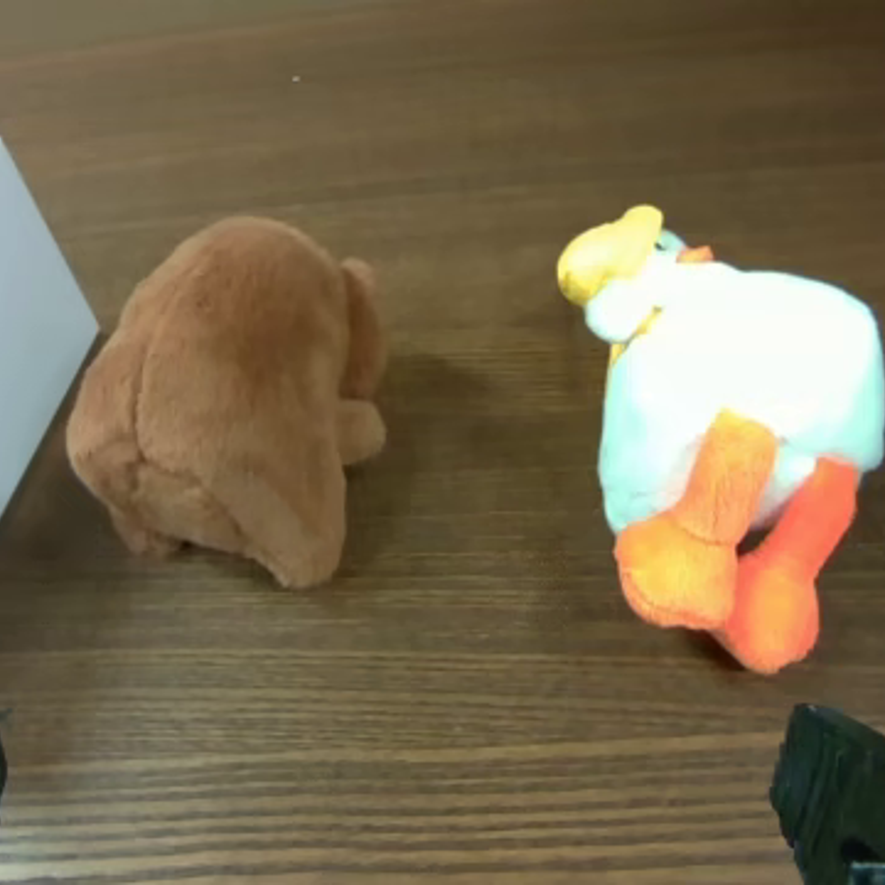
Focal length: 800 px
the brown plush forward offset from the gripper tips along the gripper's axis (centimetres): 13
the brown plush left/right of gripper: left
